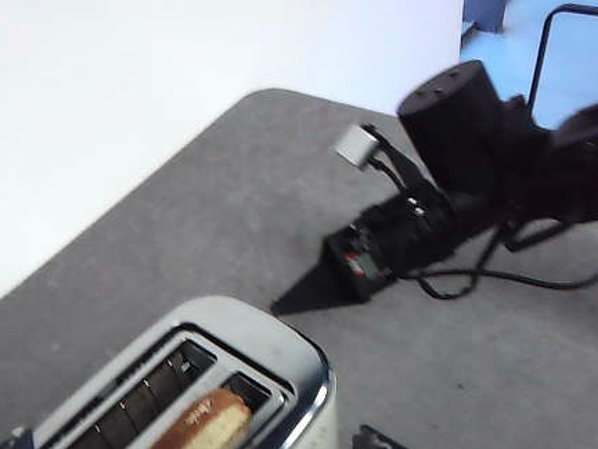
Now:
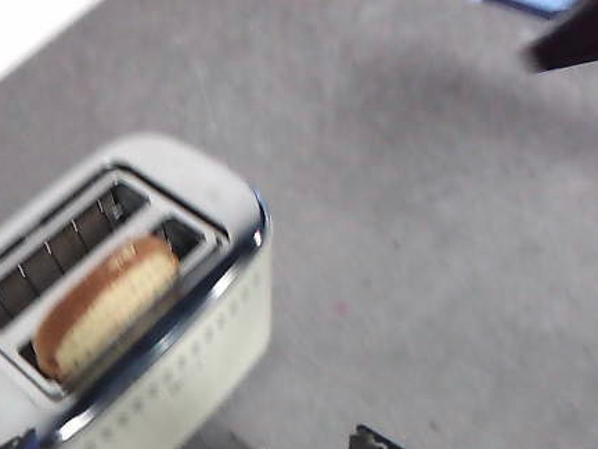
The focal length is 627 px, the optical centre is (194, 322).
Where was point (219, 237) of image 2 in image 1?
[284, 392]
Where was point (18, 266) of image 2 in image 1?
[95, 425]
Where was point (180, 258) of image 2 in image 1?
[253, 411]
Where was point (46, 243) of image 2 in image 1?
[120, 401]
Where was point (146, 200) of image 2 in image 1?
[212, 358]
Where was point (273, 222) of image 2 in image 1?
[335, 371]
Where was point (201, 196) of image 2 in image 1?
[265, 353]
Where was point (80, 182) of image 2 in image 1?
[151, 343]
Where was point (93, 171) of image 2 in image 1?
[162, 331]
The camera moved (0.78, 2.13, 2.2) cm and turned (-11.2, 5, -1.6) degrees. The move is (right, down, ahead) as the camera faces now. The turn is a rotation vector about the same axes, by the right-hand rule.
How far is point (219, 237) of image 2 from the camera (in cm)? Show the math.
Match in image 1: (284, 392)
Lens distortion: small
Without the rotation = (284, 392) rotated by (11.2, -5, 1.6) degrees = (228, 271)
Disparity in y = 271 - 237 = 34 px
Pixels from centre = 271 - 322 = -51 px
Depth = (focal length × move down - pixels from centre × move ahead) / disparity = (627 × 2.13 - (-51) × 2.2) / 34 = (1335.51 - (-112.2)) / 34 = 1447.71 / 34 = 42.6 cm
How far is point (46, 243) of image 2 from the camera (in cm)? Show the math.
Match in image 1: (120, 401)
Lens distortion: small
Without the rotation = (120, 401) rotated by (11.2, -5, 1.6) degrees = (64, 275)
Disparity in y = 275 - 243 = 32 px
Pixels from centre = 275 - 322 = -47 px
Depth = (focal length × move down - pixels from centre × move ahead) / disparity = (627 × 2.13 - (-47) × 2.2) / 32 = (1335.51 - (-103.4)) / 32 = 1438.91 / 32 = 45.0 cm
